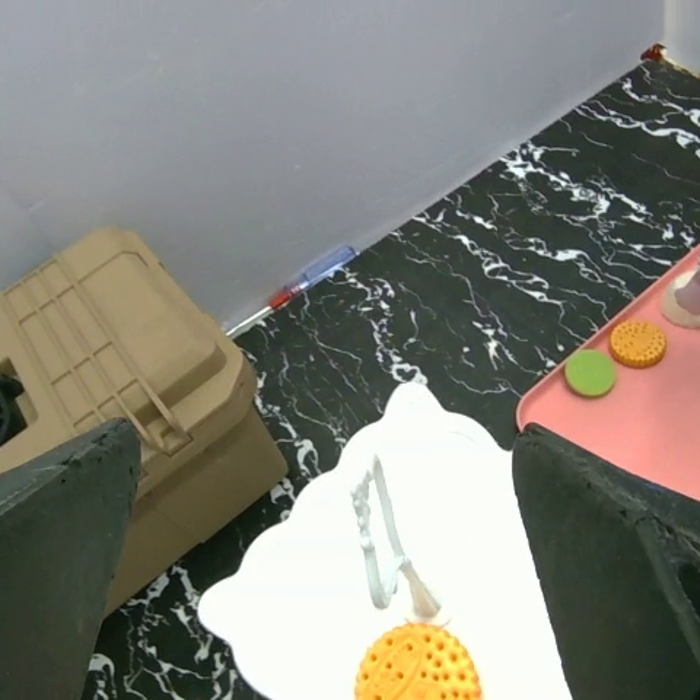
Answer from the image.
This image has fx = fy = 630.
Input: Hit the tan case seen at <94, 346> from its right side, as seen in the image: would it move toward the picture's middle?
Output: No.
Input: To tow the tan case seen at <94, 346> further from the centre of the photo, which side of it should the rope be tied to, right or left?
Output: Left.
